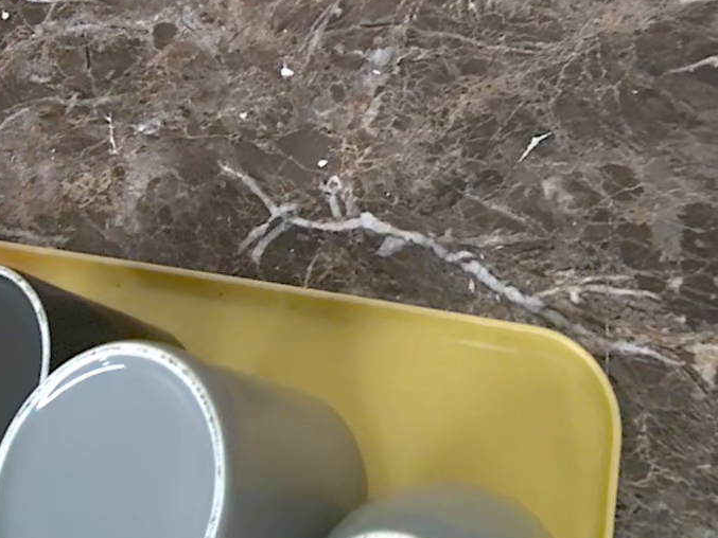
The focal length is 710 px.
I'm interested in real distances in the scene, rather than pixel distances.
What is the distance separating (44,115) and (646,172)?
0.328 m

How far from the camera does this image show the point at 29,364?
0.244 meters

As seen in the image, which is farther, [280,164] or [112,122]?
[112,122]

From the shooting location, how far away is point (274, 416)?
0.773 ft

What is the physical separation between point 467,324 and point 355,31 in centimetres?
16.3

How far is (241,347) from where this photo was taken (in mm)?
328

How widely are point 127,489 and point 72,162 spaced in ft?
0.794

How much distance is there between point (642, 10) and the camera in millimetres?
318

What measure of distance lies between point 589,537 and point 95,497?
166 millimetres

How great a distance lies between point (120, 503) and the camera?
0.202 meters

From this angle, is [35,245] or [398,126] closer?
[398,126]

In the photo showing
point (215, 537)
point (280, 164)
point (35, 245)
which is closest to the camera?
point (215, 537)

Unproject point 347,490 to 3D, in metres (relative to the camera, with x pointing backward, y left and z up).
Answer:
(-0.272, 0.003, -0.075)

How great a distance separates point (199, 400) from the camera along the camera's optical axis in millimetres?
199

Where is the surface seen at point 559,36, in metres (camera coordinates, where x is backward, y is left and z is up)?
(-0.327, -0.096, 0.104)

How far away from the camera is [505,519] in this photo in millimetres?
232

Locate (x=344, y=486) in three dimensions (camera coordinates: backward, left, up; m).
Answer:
(-0.270, 0.005, -0.073)

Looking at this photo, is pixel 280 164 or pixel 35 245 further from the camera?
pixel 35 245

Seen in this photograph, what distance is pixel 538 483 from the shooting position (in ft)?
0.895

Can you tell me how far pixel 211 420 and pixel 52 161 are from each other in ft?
0.853

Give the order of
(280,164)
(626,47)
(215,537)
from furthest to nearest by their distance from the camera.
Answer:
(280,164) > (626,47) > (215,537)

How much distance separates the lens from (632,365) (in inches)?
10.94

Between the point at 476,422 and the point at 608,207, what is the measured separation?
101mm
